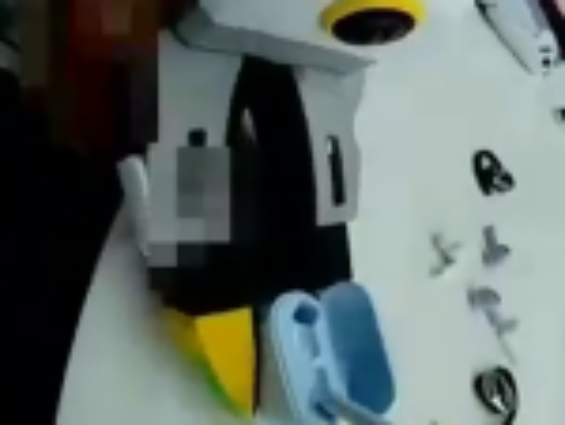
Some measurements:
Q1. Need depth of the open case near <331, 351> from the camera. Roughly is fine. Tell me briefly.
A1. Around 0.14 m.

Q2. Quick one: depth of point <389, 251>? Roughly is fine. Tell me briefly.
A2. Somewhere near 0.22 m.

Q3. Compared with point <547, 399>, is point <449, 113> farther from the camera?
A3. yes

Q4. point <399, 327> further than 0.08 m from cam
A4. yes

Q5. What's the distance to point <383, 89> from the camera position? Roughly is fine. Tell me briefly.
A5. 0.28 m or so.

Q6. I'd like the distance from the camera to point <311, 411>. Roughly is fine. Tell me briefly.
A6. 0.13 m from the camera.

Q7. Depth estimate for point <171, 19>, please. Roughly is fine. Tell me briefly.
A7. Maybe 0.11 m.

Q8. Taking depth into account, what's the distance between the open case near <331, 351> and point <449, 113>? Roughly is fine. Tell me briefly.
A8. Close to 0.25 m.

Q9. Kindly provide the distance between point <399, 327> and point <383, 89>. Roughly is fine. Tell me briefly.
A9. About 0.16 m.

